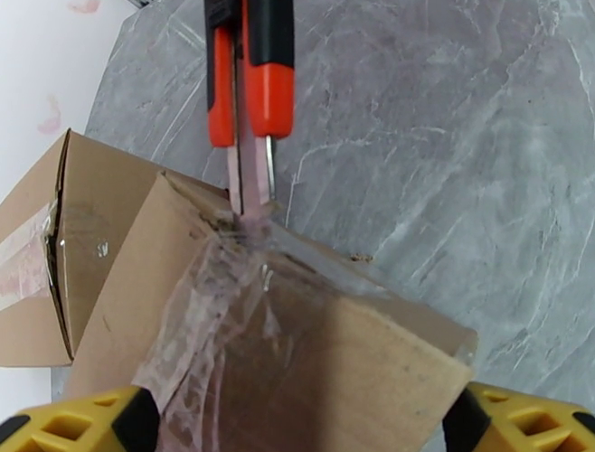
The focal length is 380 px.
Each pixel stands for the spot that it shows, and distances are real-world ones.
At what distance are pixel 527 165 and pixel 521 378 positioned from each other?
0.14 m

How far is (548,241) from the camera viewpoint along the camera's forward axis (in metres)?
0.20

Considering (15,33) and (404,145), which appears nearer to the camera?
(404,145)

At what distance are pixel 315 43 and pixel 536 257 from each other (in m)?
0.27

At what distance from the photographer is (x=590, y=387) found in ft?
0.54

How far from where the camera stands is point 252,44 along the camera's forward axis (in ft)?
0.31

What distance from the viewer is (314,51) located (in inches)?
13.18

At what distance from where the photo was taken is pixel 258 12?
94 millimetres

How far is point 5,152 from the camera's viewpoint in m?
0.41

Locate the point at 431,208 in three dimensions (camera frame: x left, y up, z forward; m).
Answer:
(-0.092, 0.012, 0.250)

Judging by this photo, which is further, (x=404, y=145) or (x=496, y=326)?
(x=404, y=145)

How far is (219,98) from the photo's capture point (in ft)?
0.36

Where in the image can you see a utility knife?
(256, 55)

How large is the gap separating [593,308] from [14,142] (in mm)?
678

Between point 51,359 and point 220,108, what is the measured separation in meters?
0.17

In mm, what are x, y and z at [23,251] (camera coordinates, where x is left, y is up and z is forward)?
(161, -16, 177)

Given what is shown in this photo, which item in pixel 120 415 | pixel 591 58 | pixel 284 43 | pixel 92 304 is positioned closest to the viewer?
pixel 120 415

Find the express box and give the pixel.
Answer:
(329, 371)

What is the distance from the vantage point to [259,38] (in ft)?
0.31
